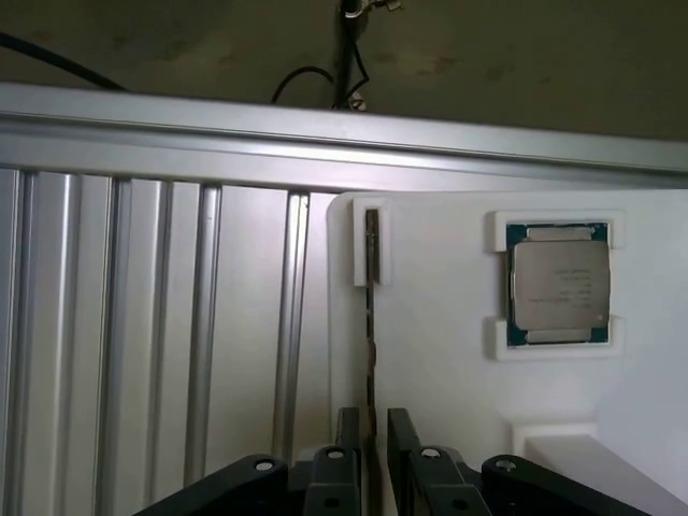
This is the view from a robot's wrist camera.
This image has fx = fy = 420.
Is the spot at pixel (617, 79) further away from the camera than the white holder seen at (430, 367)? Yes
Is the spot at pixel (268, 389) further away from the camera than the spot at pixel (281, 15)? No
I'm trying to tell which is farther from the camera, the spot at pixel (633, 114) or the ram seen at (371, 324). The spot at pixel (633, 114)
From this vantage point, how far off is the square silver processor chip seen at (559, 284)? 17.9 cm
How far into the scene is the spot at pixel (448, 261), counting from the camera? 19.0 cm
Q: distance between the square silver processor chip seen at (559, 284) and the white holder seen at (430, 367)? 6.6 cm
